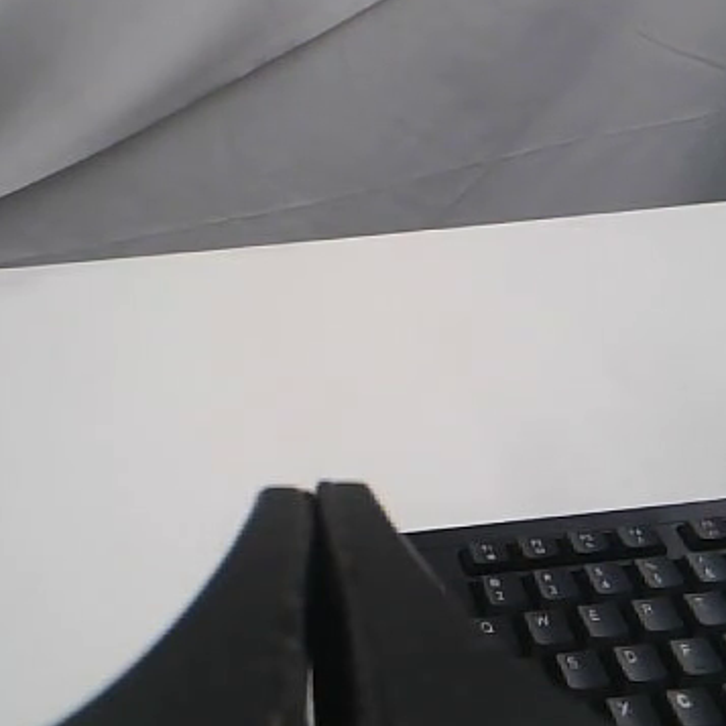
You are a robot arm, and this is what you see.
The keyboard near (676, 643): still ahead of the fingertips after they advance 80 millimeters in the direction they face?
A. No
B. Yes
B
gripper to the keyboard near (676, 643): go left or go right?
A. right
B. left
A
